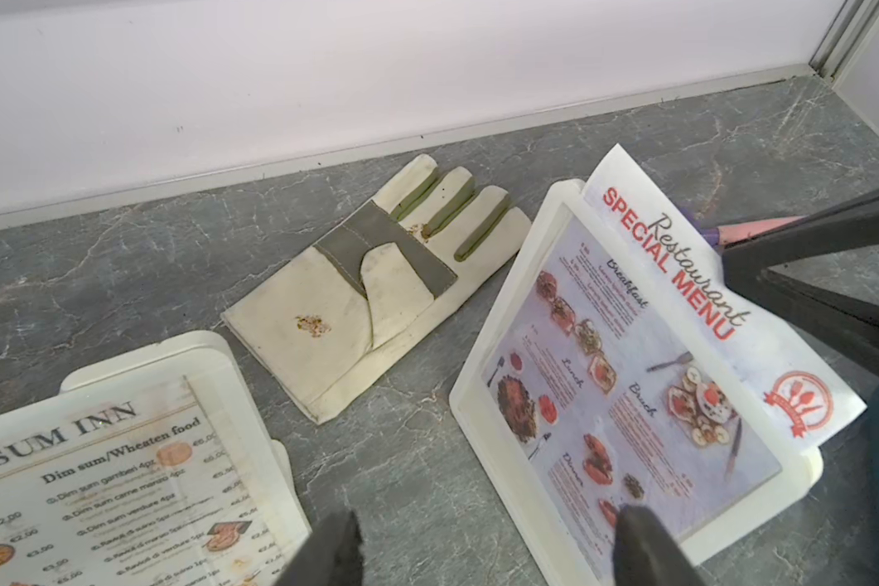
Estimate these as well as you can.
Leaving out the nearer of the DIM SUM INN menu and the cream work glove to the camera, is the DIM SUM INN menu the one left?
no
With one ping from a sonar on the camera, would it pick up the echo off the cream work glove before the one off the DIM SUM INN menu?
no
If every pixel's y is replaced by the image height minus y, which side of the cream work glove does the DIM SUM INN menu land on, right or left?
left
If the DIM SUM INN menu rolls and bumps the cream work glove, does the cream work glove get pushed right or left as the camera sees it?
right
